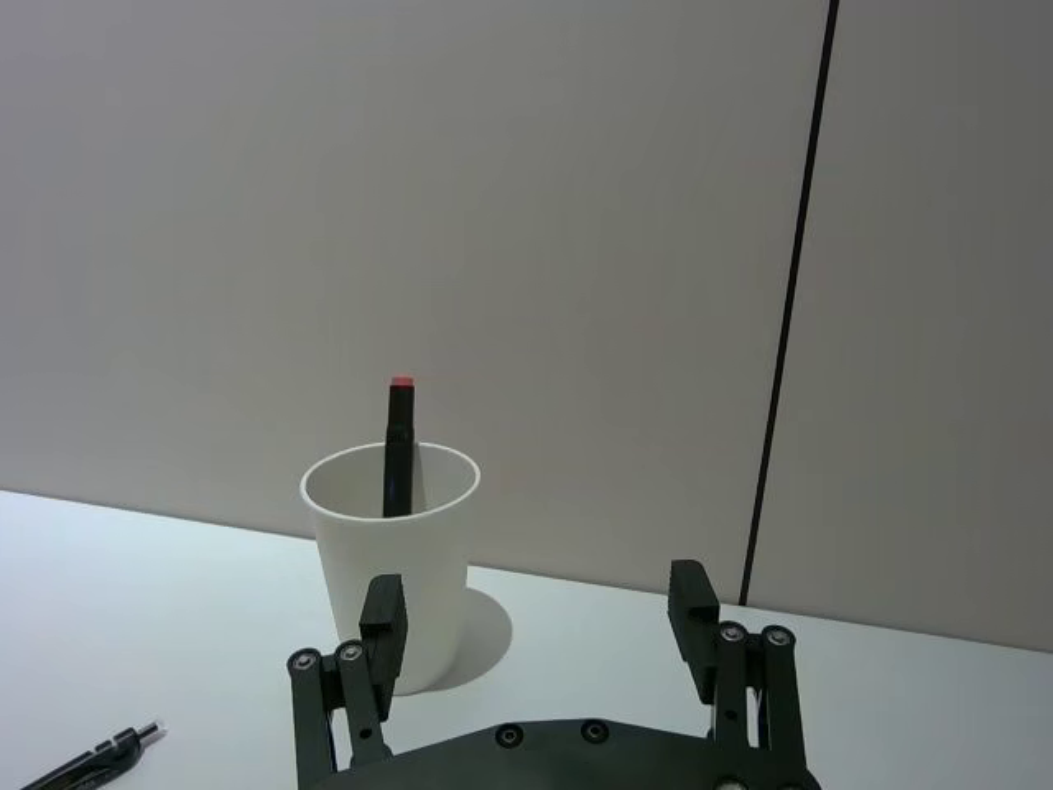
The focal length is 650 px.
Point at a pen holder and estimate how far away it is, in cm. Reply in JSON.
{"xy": [422, 543], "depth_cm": 29.6}
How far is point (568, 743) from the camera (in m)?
0.098
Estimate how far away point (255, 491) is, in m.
0.470
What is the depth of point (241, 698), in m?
0.337
